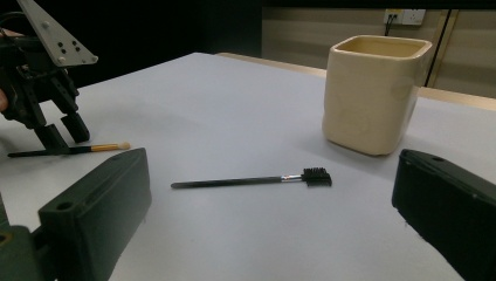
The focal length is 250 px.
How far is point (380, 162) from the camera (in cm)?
27.1
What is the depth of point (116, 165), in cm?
7.2
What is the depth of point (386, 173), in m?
0.256
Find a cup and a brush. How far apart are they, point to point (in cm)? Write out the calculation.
Cup: pixel (378, 64), depth ≈ 22.6 cm
Brush: pixel (316, 177), depth ≈ 25.5 cm
Offset across the image ≈ 11.5 cm
Depth offset = 25.5 − 22.6 = 2.9 cm
Distance = √(offset across the image² + depth offset²) = √(11.5² + 2.9²) = 11.9 cm
